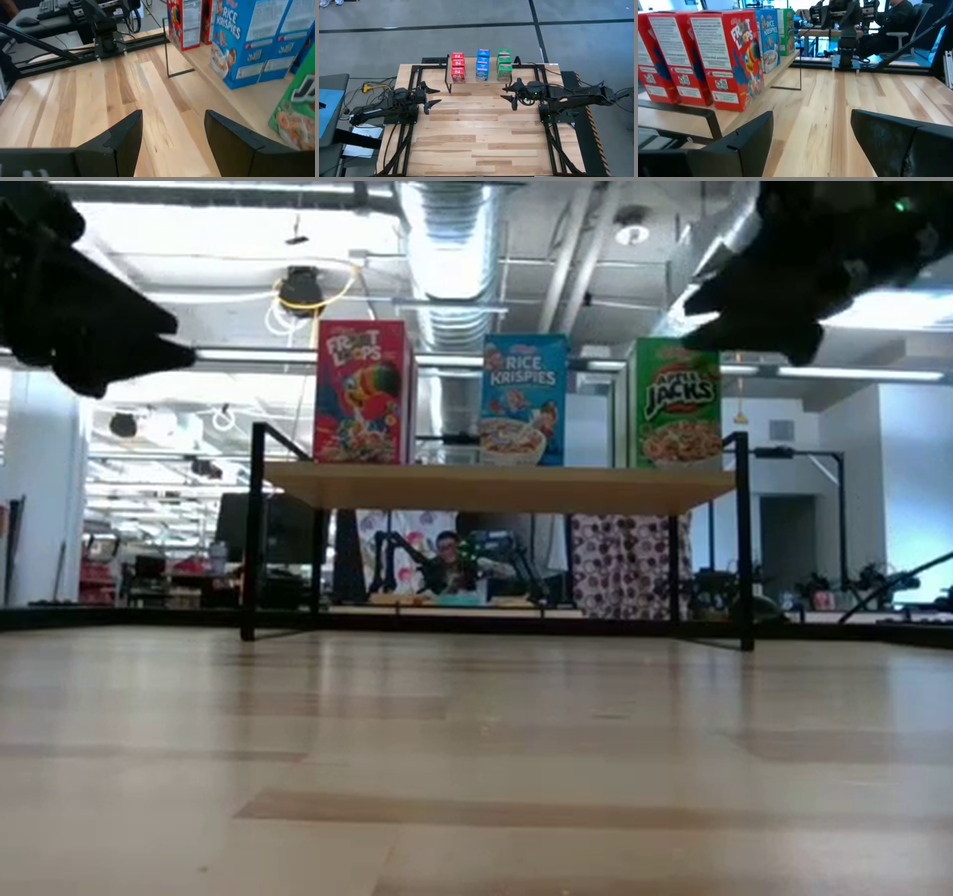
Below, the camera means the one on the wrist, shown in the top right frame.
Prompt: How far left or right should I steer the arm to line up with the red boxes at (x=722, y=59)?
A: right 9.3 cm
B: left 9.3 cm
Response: B

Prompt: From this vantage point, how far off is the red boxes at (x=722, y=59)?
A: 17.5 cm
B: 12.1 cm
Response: A

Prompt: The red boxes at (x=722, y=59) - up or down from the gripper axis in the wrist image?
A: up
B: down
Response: A

